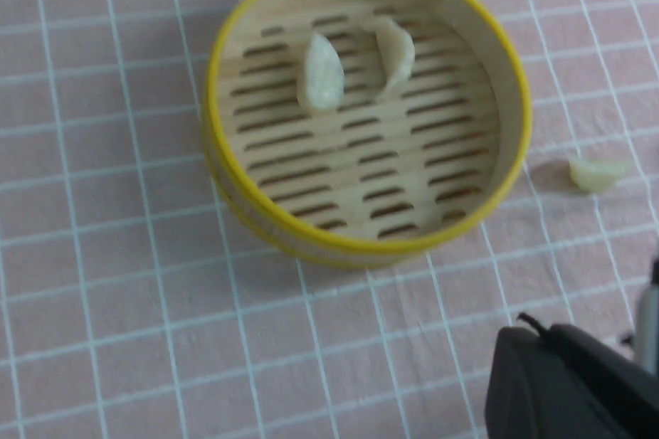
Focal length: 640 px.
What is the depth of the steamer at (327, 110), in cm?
43.2
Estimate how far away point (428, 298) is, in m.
0.470
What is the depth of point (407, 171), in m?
0.455
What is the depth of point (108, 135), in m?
0.456
